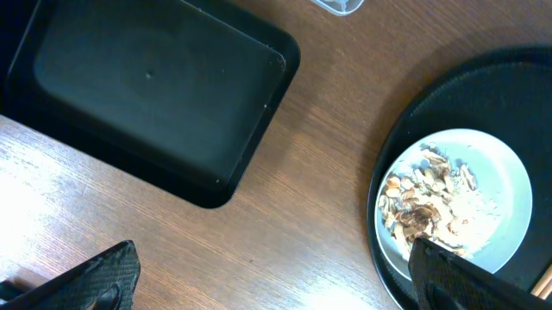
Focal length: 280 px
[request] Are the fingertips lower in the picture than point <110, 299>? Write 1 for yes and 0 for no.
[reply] 0
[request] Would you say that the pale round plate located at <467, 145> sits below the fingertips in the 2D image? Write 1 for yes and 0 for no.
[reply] 0
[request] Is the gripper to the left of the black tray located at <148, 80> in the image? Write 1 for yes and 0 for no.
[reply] 0
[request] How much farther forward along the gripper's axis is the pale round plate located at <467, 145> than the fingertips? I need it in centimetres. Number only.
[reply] 22.4
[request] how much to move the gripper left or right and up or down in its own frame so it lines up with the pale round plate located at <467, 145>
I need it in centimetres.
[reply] right by 22.0 and down by 5.9
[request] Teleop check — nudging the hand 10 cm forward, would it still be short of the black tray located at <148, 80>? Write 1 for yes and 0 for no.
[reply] 1
